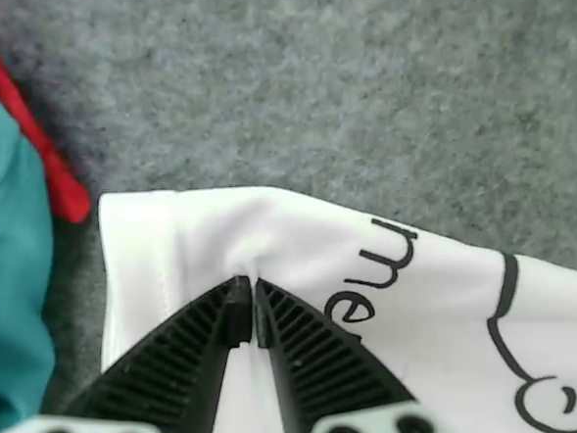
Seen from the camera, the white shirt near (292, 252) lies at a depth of 119 millimetres.
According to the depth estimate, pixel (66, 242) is 117 millimetres from the camera.
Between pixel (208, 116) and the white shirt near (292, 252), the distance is 41 millimetres.
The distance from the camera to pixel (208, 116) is 111 millimetres.
